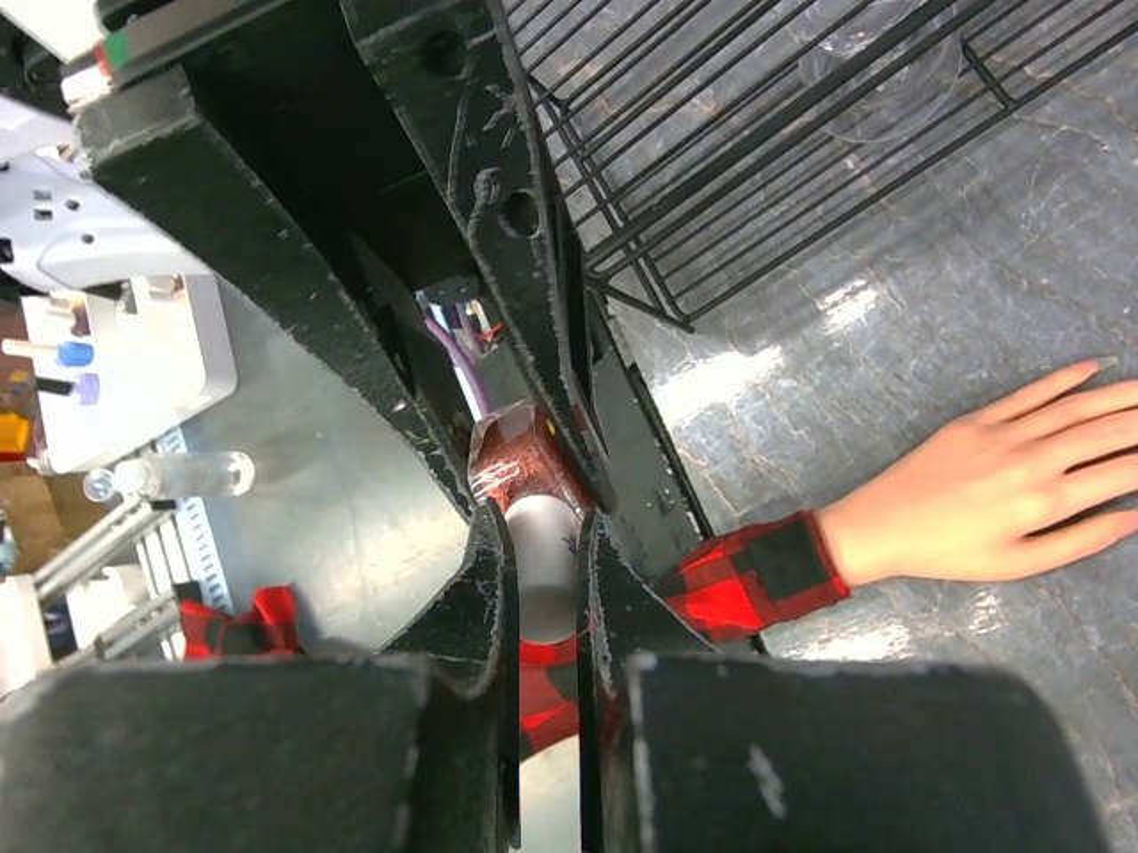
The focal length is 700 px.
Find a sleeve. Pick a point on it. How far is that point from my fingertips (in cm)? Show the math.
Where the fingertips would meet: pixel (556, 525), depth: about 14.9 cm
Sleeve: pixel (760, 576), depth: about 38.9 cm
Forward = object depth - fingertip depth = 38.9 - 14.9 = 24.0 cm
Right of the fingertips: about 11.1 cm
Down from the fingertips: about 6.2 cm
Distance = sqrt(forward^2 + right^2 + down^2) = sqrt(24.0^2 + 11.1^2 + 6.2^2) = 27.2 cm
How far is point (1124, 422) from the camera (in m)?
0.340
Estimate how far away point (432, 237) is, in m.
0.173
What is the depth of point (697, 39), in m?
0.468
